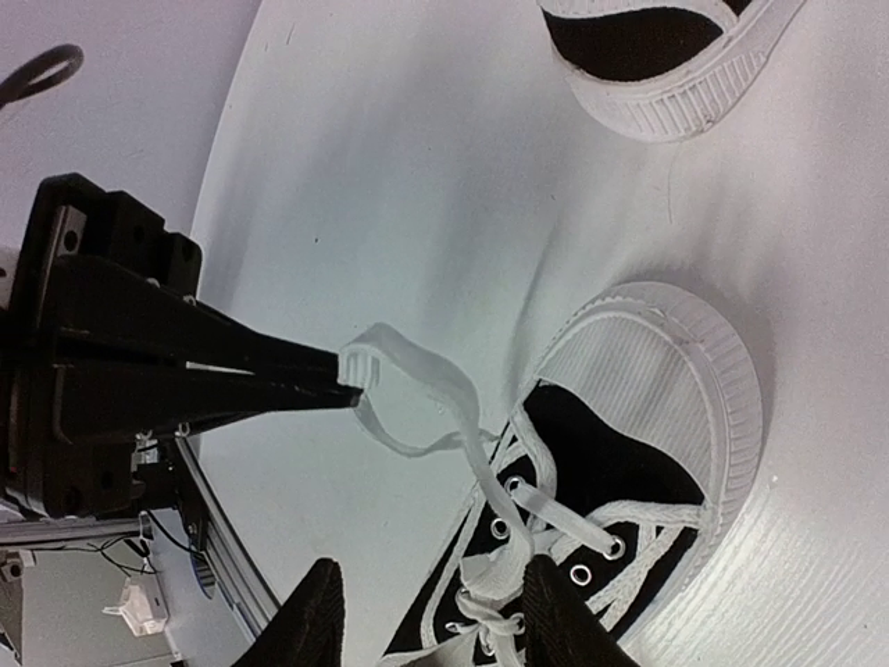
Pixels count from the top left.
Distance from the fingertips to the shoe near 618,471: 7.9 centimetres.
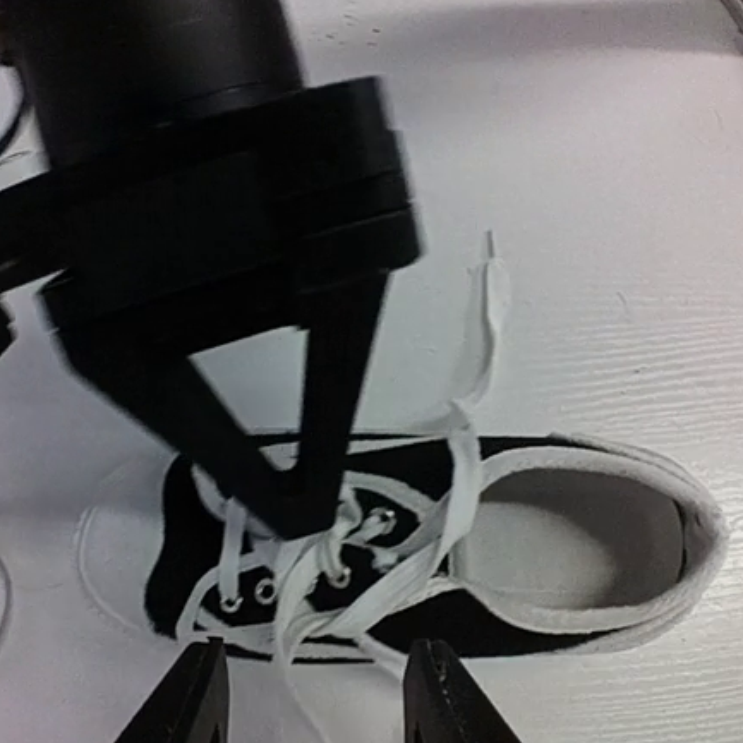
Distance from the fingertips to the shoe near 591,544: 12.6 centimetres.
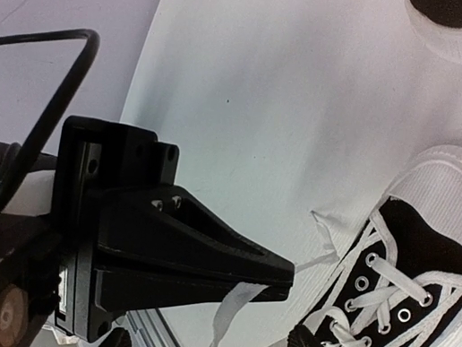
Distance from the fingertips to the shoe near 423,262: 12.9 centimetres.
